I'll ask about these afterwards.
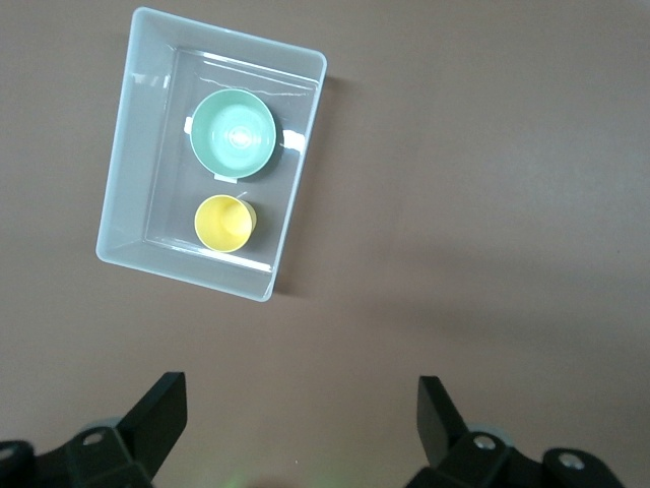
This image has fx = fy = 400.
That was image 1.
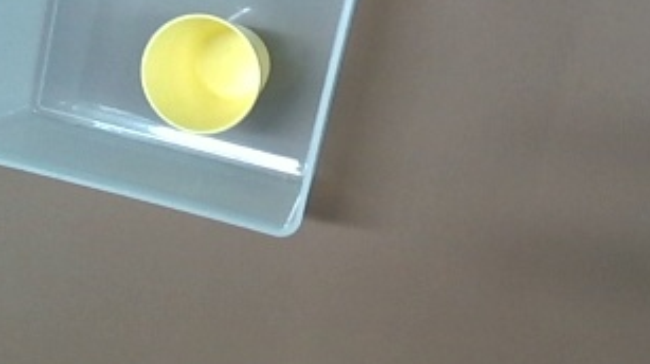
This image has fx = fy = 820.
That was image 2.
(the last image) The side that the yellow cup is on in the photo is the left.
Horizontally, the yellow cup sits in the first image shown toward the left.
